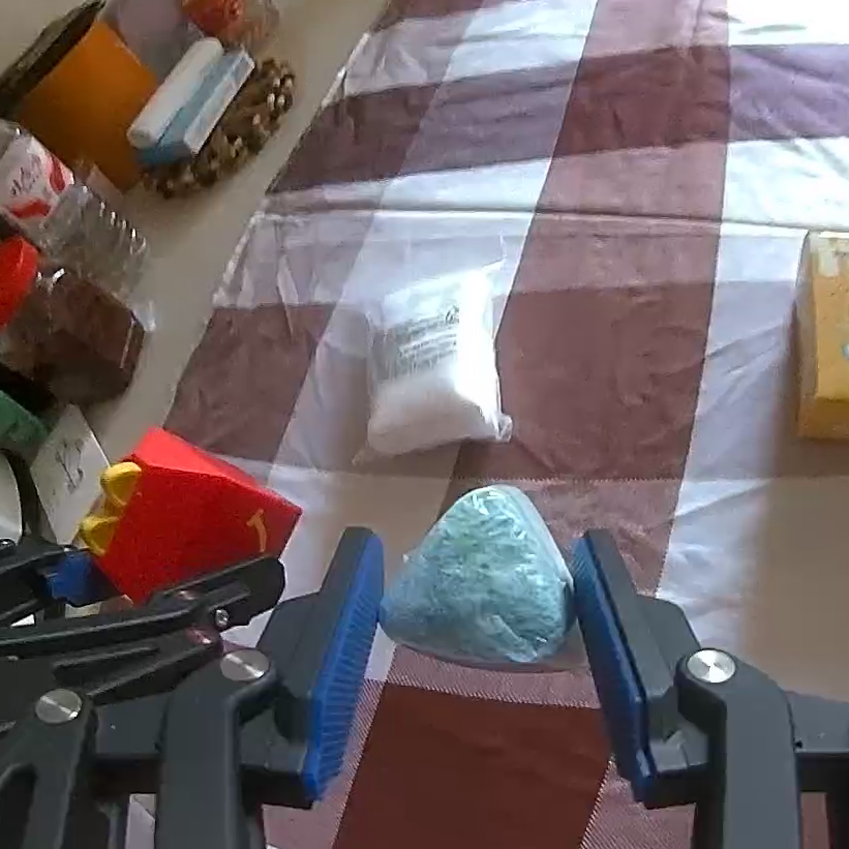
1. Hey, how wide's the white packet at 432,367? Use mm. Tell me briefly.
To fit around the white packet at 432,367, the fingers should spread 63 mm.
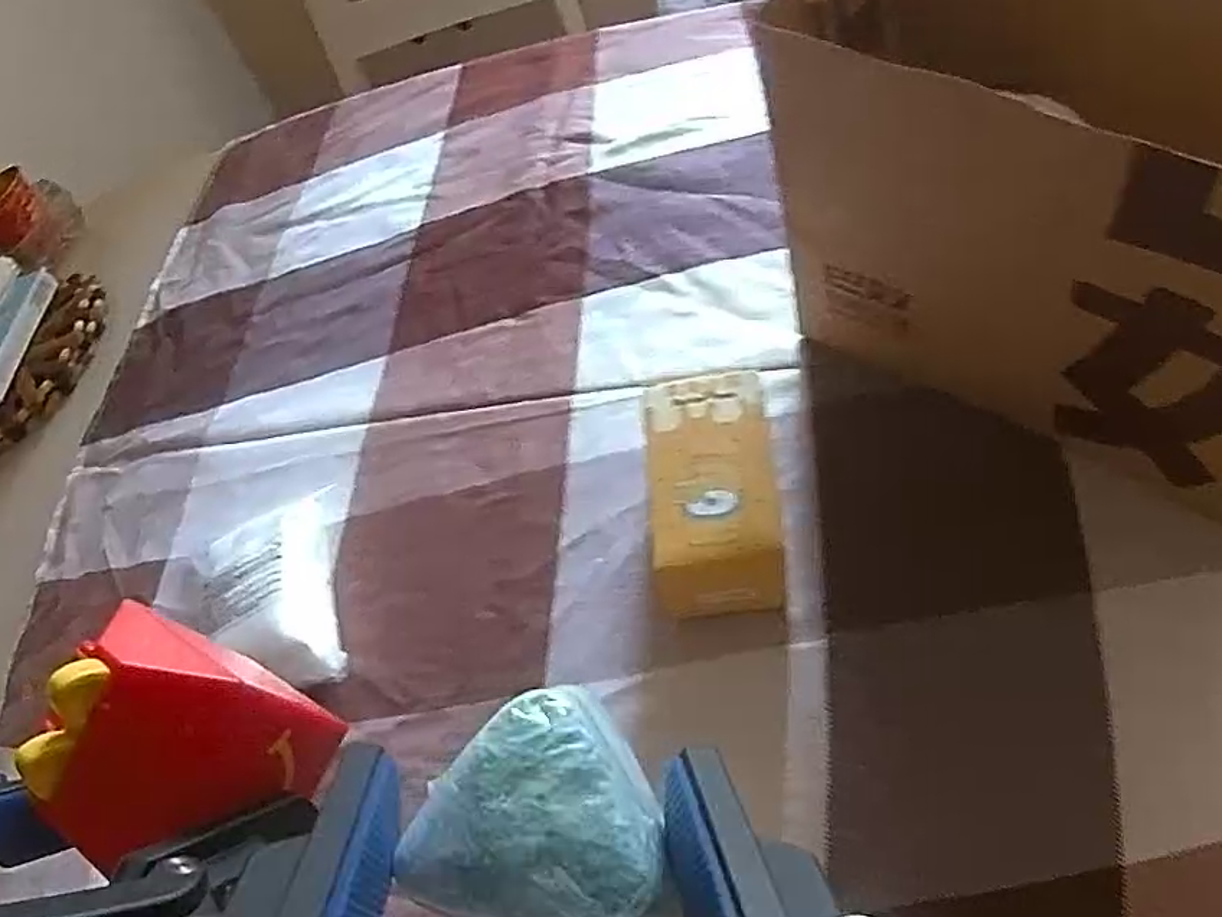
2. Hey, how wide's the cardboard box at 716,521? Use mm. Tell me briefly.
To fit around the cardboard box at 716,521, the fingers should spread 45 mm.
